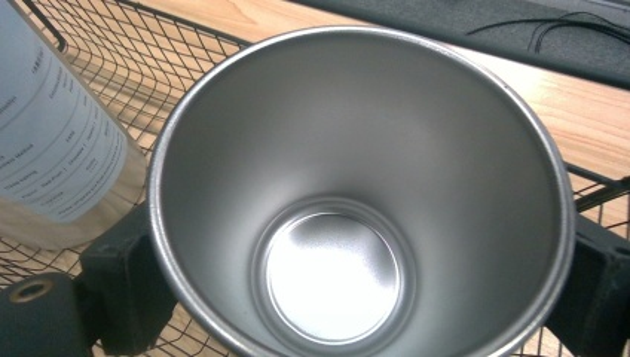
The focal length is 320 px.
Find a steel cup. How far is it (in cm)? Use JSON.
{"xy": [357, 201], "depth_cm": 12.0}
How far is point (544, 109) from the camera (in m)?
0.232
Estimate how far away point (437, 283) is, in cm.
9.4
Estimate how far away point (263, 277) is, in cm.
11.0
